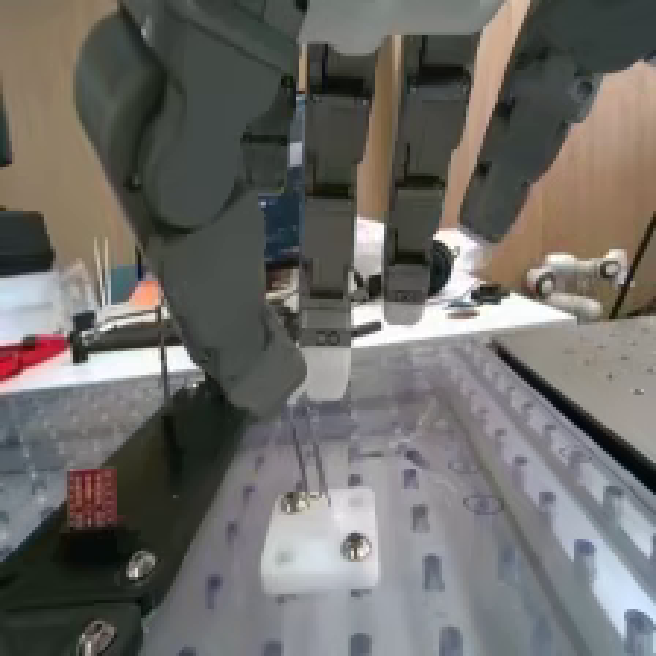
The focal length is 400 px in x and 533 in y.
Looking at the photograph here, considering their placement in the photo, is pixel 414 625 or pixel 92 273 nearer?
pixel 414 625

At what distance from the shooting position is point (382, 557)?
14.1 centimetres

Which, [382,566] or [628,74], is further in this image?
[628,74]

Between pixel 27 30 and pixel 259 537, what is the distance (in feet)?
11.214

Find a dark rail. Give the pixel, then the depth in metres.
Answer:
(153, 490), 0.183 metres

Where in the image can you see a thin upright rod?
(165, 352)

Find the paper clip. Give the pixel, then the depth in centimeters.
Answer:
(308,458), 20.8 centimeters

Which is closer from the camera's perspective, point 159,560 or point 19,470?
point 159,560

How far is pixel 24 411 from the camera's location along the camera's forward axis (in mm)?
334

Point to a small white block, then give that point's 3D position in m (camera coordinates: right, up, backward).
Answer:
(314, 569), at (-0.006, -0.060, -0.130)

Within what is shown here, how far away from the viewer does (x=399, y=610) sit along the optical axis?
0.396 feet

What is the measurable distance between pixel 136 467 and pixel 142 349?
69.0 cm

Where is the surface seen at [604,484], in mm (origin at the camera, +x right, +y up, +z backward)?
(110, -48, -160)

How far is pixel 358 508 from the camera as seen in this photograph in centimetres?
15.4

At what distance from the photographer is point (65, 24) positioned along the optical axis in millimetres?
2544

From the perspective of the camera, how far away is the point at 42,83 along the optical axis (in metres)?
2.599

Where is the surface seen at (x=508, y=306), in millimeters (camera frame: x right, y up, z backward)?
(333, 29, -758)

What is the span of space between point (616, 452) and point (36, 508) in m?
0.288

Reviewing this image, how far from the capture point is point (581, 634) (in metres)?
0.107

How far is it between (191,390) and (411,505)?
0.643ft

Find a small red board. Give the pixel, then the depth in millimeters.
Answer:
(92, 499), 154 millimeters

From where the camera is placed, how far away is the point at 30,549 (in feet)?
0.510
